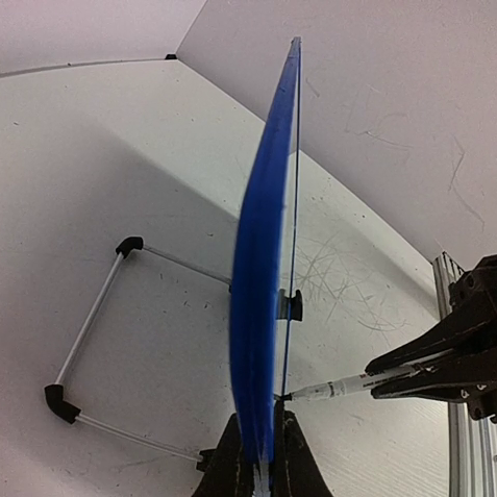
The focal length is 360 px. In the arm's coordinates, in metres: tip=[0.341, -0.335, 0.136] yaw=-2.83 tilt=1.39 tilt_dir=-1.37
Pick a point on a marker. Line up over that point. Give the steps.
Marker: at (341, 389)
Spot straight below the gripper: (145, 488)
Error right in the image ≈ 0.075 m
Error up in the image ≈ 0.053 m
Image right, in the arm's axes = (cos(yaw), sin(yaw)) = (cos(-2.83), sin(-2.83)) = (-0.952, -0.307)
Image up, in the arm's axes = (-sin(yaw), cos(yaw)) = (0.307, -0.952)
Move = error right × image right + error up × image up = 0.075 × (-0.952, -0.307) + 0.053 × (0.307, -0.952) = (-0.055, -0.073) m
New position = tip + move = (0.341, -0.335) + (-0.055, -0.073) = (0.286, -0.408) m
Length of the move = √((-0.055)² + (-0.073)²) = 0.091 m
Lined up already (within 0.02 m)? 0.091 ≥ 0.02, so no
